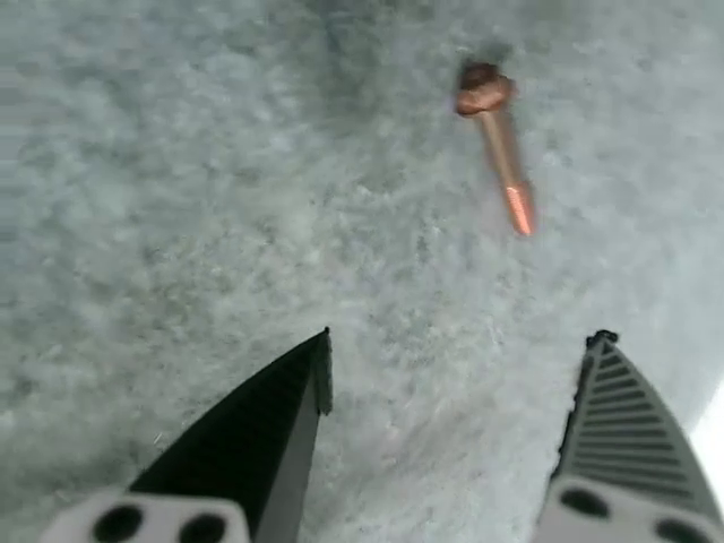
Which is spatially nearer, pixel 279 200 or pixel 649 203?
pixel 279 200

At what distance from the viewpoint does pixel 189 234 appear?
0.159 metres

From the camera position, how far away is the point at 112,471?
0.188 meters

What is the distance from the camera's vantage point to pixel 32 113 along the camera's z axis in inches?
5.08

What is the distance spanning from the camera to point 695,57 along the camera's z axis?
21.5cm

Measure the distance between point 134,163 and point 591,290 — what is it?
21.3 centimetres

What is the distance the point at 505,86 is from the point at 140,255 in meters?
0.129

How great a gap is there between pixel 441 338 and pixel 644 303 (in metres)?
0.131

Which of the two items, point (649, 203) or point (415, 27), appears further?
point (649, 203)

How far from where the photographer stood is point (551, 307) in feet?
0.811

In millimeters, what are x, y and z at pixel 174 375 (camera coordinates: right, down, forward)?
(-66, 36, 180)

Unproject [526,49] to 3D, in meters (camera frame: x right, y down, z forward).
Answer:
(0.057, -0.078, 0.179)

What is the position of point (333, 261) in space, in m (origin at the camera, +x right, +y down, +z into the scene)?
(-0.010, -0.004, 0.184)

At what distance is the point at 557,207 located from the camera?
0.219 m

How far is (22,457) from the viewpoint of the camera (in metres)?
0.171

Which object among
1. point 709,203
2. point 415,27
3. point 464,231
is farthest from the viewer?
point 709,203

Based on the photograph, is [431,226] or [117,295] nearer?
[117,295]

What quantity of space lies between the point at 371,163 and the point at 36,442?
146 millimetres

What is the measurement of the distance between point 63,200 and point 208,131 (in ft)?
0.143

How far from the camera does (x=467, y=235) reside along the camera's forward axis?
0.205 metres

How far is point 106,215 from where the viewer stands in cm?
14.7

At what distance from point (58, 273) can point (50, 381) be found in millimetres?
39

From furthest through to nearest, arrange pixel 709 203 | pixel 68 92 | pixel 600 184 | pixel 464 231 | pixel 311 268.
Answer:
pixel 709 203, pixel 600 184, pixel 464 231, pixel 311 268, pixel 68 92
